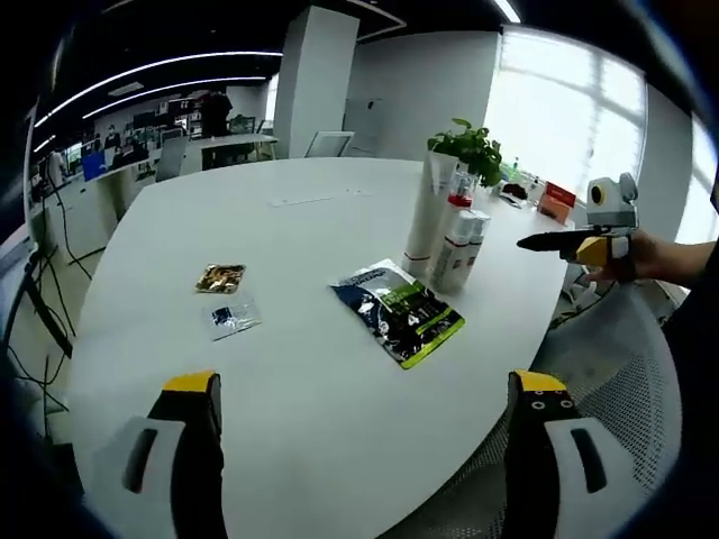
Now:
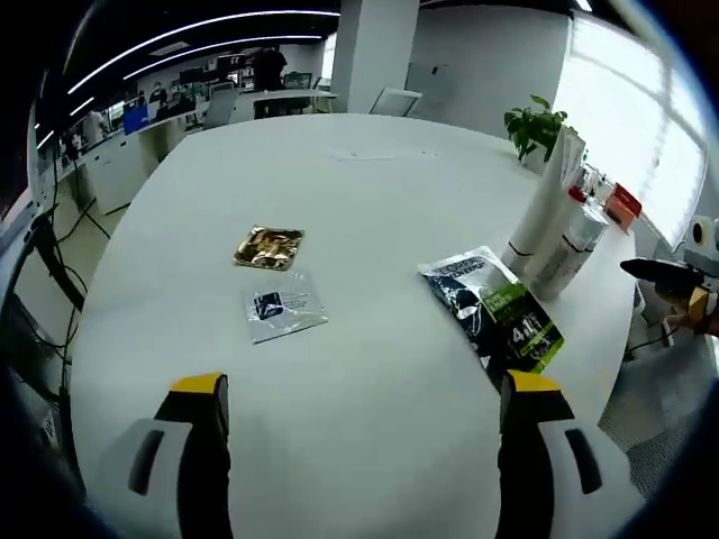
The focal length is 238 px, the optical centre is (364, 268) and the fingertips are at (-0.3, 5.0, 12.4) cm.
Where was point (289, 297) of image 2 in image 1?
[236, 309]
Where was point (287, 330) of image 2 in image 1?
[235, 330]
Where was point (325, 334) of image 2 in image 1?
[261, 330]
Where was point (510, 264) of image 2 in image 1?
[408, 269]
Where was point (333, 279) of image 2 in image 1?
[266, 295]
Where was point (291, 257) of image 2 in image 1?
[236, 284]
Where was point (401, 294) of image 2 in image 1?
[317, 301]
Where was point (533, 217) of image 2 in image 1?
[417, 227]
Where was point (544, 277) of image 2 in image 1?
[438, 274]
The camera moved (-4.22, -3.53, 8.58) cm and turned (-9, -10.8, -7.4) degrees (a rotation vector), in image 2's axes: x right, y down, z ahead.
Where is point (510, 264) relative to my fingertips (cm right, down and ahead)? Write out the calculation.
In image 1: (408, 269)
Lens distortion: too large to triangulate
Depth by eye ≈ 25.2 cm
Right of the camera ≈ 17.8 cm
Down from the camera ≈ -0.5 cm
Offset = (right, down, depth) - fingertips = (17.8, -0.5, 25.2) - (-0.3, 5.0, 12.4) = (18.1, -5.5, 12.8) cm
If I closed now, would that point be between the fingertips? no
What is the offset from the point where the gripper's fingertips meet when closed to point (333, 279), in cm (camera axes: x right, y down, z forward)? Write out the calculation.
In image 1: (266, 295)
Lens distortion: small
Corrected for the turn = (266, 295) rotated by (9, 10.8, 7.4) degrees = (315, 248)
Parallax in y = 248 - 279 = -31 px
Pixels from centre = 248 - 268 = -20 px
Depth = (focal length · move down - pixels from centre · move ahead) / parallax = (238 · (-3.53) - (-20) · 8.58) / (-31) = (-840.14 - (-171.6)) / (-31) = -668.54 / (-31) = 21.6 cm
Right of the camera = (x - centre x) · depth / focal length = (333 - 364) · 21.6 / 238 = -2.8 cm
Down from the camera = (y - centre y) · depth / focal length = (279 - 268) · 21.6 / 238 = 1.0 cm
Offset = (right, down, depth) - fingertips = (-2.8, 1.0, 21.6) - (-0.3, 5.0, 12.4) = (-2.5, -4.0, 9.2) cm
If I closed now, would that point be between the fingertips? no
